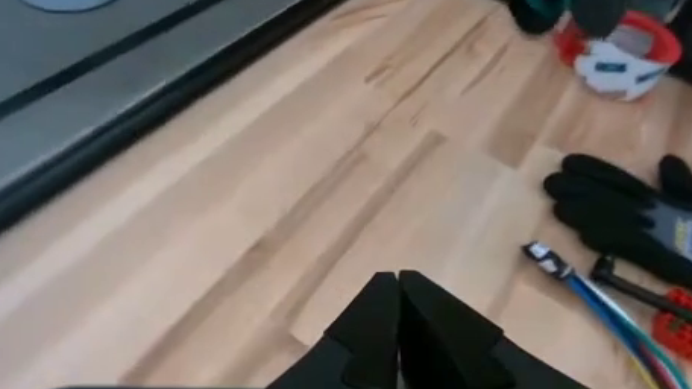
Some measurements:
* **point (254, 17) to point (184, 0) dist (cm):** 30.1
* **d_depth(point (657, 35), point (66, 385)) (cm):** 25.5
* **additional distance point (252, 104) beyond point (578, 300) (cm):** 9.3
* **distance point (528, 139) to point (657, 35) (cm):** 20.9
